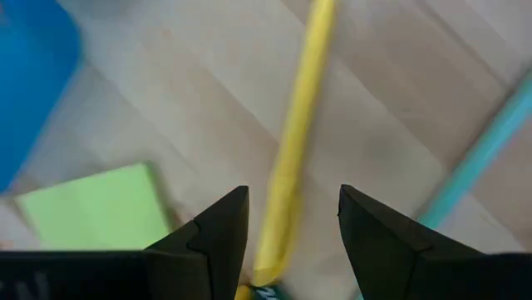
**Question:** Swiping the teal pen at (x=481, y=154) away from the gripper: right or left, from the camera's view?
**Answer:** Right.

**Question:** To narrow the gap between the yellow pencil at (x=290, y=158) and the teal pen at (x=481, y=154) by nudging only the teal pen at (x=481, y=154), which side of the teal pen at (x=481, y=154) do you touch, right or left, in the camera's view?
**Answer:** Right.

